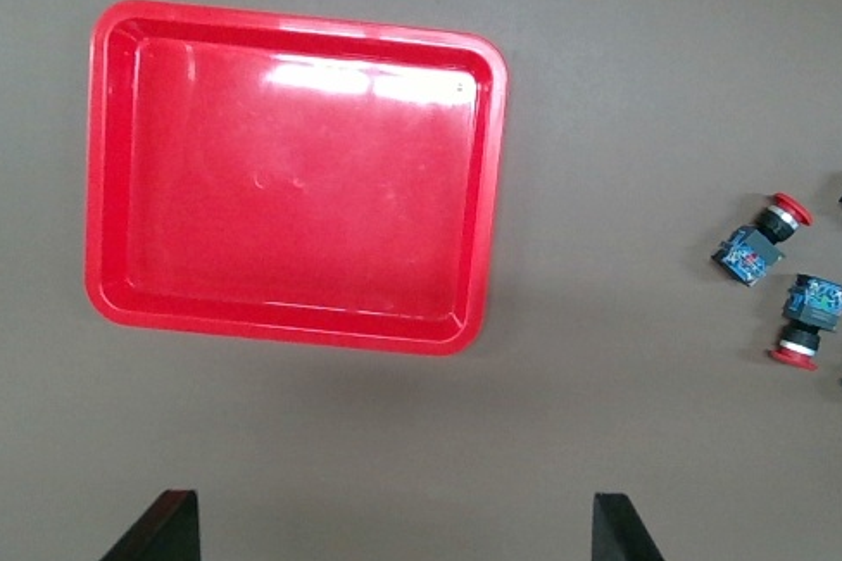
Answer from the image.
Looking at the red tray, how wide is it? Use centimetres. 33.3
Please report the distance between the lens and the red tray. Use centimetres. 57.0
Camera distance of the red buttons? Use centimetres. 55.4
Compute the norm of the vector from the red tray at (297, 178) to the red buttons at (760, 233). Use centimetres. 39.1
